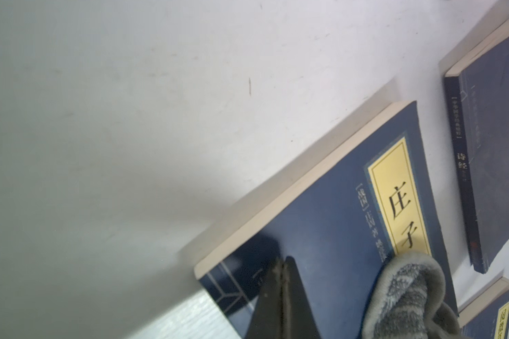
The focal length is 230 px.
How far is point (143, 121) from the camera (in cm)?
7.1
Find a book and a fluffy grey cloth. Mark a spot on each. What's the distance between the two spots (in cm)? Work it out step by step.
Book: at (502, 84), depth ≈ 16.9 cm
Fluffy grey cloth: at (408, 317), depth ≈ 13.7 cm
Difference across the image ≈ 16.3 cm
Depth difference = 16.9 − 13.7 = 3.2 cm
Total distance = √(difference across the image² + depth difference²) = √(16.3² + 3.2²) = 16.6 cm
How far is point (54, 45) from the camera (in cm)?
6.0
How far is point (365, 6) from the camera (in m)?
0.109
